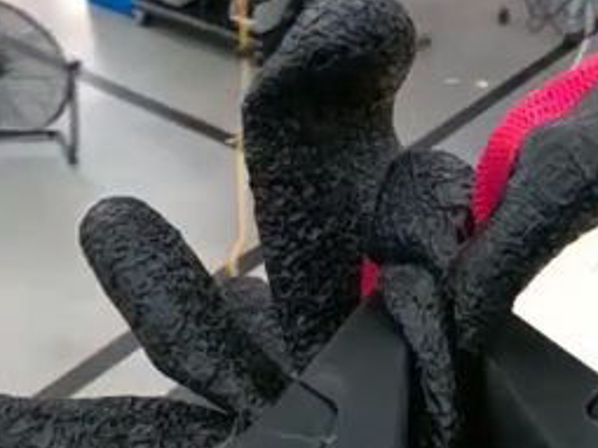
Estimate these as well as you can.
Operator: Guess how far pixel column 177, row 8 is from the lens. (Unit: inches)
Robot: Roughly 139.8 in.
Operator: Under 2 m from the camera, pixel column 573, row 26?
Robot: No.
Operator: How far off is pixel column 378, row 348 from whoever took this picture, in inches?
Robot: Roughly 3.3 in.
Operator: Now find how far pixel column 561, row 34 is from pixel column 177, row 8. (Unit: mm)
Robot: Roughly 1770 mm.
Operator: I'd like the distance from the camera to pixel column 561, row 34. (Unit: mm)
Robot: Roughly 3320 mm.
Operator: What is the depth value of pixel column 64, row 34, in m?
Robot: Roughly 3.712 m.
